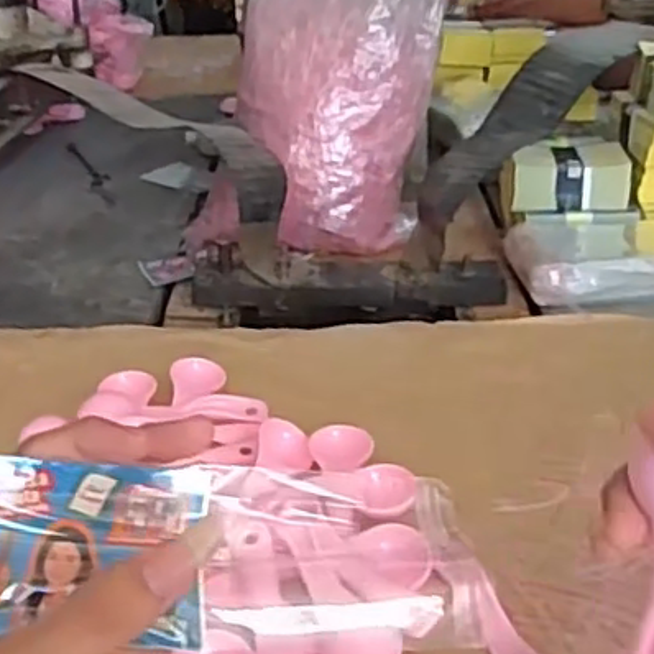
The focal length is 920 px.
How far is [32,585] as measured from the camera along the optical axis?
0.911 feet

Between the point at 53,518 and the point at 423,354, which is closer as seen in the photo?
the point at 53,518

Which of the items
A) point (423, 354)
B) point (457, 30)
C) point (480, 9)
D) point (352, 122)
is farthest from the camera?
point (480, 9)

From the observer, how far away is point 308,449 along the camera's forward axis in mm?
531

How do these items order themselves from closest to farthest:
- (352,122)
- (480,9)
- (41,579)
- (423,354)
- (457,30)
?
(41,579), (423,354), (352,122), (457,30), (480,9)

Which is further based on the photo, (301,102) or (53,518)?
(301,102)

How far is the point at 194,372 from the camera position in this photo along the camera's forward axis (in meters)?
0.599

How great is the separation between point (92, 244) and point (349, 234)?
23.6cm

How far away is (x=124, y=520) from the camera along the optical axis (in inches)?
11.65

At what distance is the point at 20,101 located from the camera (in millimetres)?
924

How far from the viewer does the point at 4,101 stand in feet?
2.921

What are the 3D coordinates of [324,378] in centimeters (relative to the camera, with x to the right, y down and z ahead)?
(-0.2, 3.4, 63.2)

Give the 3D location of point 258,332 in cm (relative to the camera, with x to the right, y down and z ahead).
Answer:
(-4.9, 0.3, 66.2)

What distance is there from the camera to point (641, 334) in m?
0.672

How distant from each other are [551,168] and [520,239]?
0.072 m

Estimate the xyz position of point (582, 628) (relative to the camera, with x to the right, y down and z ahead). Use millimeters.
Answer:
(114, 134, 429)

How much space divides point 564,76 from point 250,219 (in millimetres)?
283

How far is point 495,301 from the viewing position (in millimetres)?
709

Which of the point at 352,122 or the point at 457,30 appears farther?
the point at 457,30

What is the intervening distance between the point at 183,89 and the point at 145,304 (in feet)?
2.301

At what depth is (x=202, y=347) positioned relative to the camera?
2.105 feet

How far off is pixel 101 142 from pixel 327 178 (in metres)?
0.438

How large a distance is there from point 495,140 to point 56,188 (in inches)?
18.25
